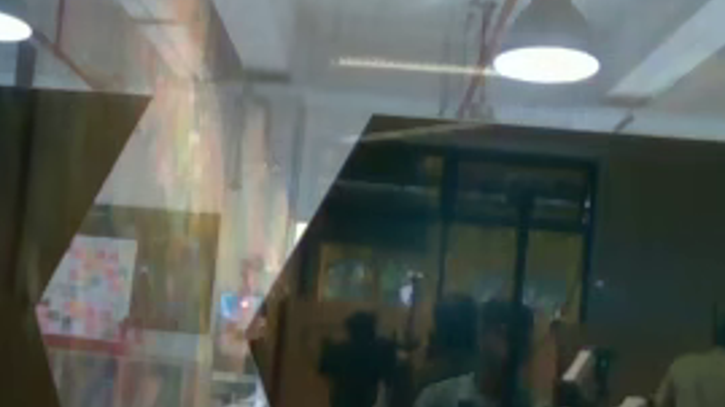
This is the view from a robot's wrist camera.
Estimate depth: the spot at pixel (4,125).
Roughly 80.0 cm.
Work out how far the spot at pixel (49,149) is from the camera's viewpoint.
It's 79.8 cm away.
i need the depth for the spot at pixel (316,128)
Around 80.4 cm.
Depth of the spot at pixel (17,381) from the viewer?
The spot at pixel (17,381) sits about 76.9 cm away.
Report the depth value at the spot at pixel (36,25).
Estimated at 80.9 cm.
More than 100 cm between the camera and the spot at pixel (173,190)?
no
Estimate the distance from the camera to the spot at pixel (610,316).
Roughly 78.9 cm.
